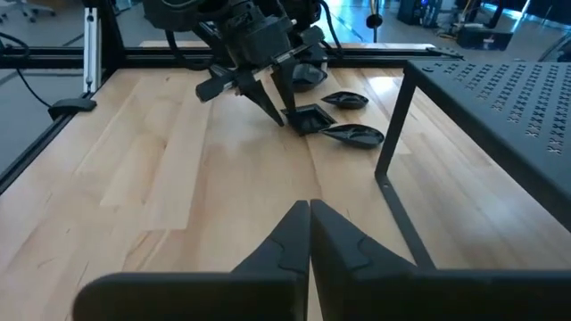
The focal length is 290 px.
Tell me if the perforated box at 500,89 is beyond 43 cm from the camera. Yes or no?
No.

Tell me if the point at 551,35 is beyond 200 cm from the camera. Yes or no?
Yes.

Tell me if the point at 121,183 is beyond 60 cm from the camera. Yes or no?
No.

